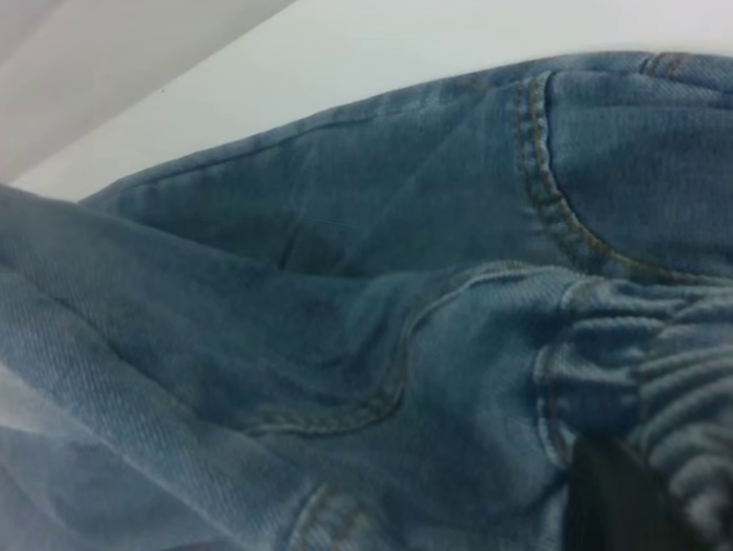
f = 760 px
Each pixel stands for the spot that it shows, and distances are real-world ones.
The distance separating point <40, 93> and point <310, 59> is roughly 10.7 inches.
Of point <40, 93> and point <227, 58>, nearest the camera position is point <227, 58>.
The real-world distance between point <709, 529> and point <151, 66> is approximately 18.6 inches.
From the viewpoint of this photo, point <69, 66> is 20.1 inches away.
Between point <709, 529> and point <151, 66>, the nearer to the camera turns out to be point <709, 529>.
The distance between the lens and point <110, 50> is 19.5 inches.
The distance between the lens and point <310, 59> is 14.1 inches.
From point <227, 58> to point <69, 66> it is 6.6 inches.
